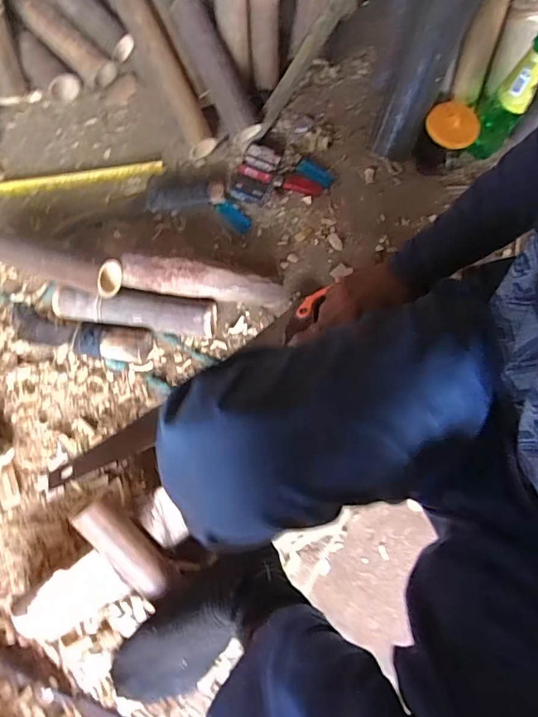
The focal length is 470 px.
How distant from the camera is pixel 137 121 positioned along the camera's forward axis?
807 mm

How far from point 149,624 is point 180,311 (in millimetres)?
406

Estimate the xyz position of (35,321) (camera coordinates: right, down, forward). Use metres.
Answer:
(-0.361, -0.058, 0.712)

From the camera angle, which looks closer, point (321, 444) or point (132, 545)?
point (321, 444)

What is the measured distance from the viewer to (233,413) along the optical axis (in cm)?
28.8

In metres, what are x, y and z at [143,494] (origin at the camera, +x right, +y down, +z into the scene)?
(-0.165, 0.178, 0.610)

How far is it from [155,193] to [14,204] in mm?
234

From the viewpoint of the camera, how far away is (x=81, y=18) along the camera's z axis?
2.542ft

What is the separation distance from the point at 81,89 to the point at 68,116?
0.052 meters

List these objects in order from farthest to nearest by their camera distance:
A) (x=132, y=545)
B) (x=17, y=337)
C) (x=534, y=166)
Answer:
(x=17, y=337) > (x=132, y=545) > (x=534, y=166)

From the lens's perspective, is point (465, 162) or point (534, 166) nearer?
point (534, 166)

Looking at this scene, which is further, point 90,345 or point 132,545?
point 90,345

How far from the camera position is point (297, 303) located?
0.740m

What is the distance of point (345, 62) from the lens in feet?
2.752

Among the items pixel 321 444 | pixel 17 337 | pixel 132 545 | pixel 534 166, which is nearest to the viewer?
pixel 321 444

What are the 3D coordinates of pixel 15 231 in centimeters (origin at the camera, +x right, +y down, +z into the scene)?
(-40.8, -20.5, 73.8)

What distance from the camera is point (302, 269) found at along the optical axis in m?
0.753

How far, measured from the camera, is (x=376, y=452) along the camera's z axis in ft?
1.062

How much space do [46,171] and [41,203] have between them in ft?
0.261

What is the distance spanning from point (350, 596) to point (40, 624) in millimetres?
400

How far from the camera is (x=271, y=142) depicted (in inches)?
31.33

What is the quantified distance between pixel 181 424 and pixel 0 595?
21.02 inches

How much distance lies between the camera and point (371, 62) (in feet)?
2.725
